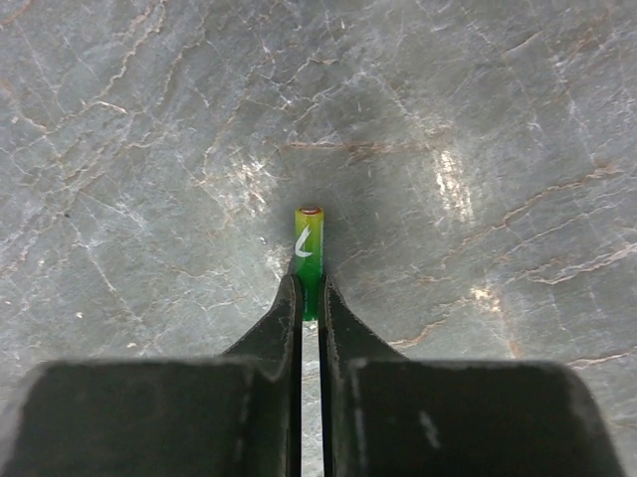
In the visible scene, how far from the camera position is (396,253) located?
0.14m

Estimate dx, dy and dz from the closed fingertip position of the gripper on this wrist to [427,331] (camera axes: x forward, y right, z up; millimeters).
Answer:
(5, 46, -18)

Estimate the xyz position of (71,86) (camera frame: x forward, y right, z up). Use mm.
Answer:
(139, -89, 55)

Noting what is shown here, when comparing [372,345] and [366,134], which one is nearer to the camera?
[372,345]

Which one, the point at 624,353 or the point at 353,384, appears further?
the point at 624,353

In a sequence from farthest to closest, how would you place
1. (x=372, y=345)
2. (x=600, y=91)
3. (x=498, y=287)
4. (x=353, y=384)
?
(x=498, y=287) → (x=600, y=91) → (x=372, y=345) → (x=353, y=384)

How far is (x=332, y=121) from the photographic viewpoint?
0.13 metres

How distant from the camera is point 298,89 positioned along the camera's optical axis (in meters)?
0.13

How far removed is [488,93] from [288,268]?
93 mm

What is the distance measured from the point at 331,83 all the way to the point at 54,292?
14.7 cm

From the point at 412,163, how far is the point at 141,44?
102 millimetres

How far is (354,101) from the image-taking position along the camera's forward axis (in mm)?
130

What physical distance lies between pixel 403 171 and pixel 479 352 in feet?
0.26

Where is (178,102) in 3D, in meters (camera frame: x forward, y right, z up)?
(0.137, -0.049, 0.048)

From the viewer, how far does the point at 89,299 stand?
0.549 feet

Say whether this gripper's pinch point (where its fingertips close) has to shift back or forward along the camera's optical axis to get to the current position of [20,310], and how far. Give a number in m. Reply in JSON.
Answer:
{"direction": "forward", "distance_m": 0.024}

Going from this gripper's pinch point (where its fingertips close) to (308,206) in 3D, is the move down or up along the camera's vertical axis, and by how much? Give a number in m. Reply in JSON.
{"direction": "up", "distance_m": 0.030}

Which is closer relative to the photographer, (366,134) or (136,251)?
(366,134)

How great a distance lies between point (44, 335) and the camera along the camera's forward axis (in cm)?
17.6

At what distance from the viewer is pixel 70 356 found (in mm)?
178

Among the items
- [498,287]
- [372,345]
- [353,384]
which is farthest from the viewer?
[498,287]

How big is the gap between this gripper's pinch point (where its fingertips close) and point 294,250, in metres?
0.01

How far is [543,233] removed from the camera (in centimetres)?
13.7

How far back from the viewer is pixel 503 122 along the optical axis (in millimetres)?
127

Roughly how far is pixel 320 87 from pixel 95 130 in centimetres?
8.6

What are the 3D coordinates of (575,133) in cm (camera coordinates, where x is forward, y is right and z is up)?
(12.6, 8.5, 3.5)
